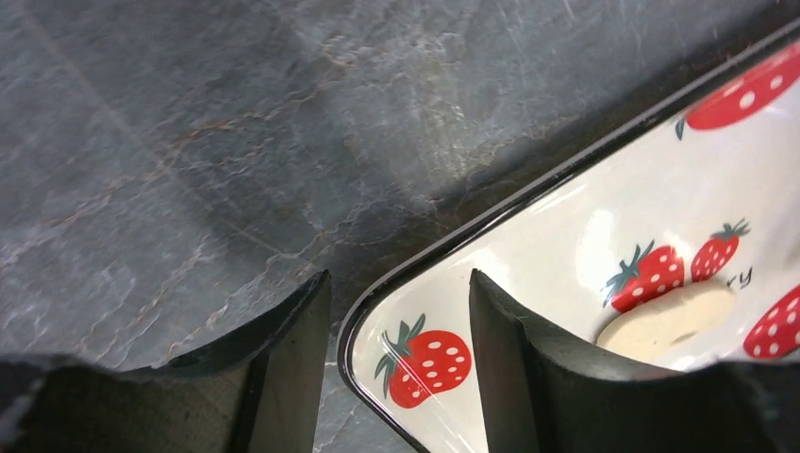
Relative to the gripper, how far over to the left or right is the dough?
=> Around 17.4 centimeters to the right.
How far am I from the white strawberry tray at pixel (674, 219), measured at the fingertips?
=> approx 15.2 centimeters
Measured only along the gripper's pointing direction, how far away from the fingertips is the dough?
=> Approx. 3.5 centimeters.
